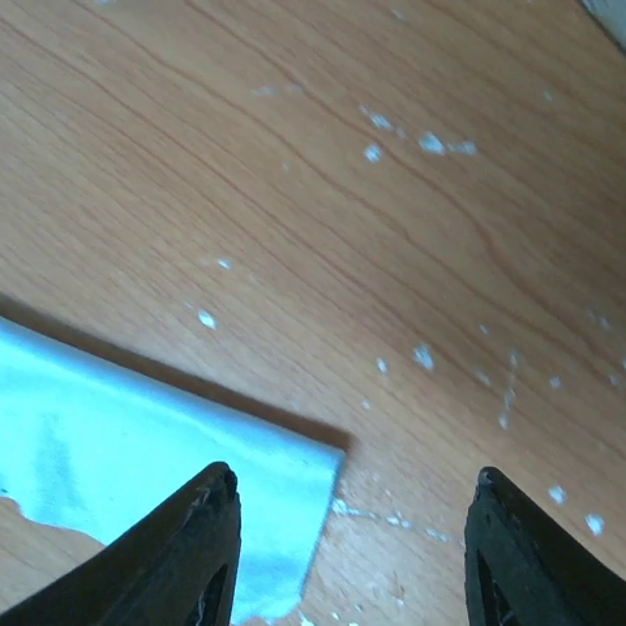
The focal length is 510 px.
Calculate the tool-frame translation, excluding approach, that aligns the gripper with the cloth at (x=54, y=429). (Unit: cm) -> 10.3cm to the left, 4.3cm down
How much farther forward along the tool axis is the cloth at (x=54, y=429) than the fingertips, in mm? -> ~63mm
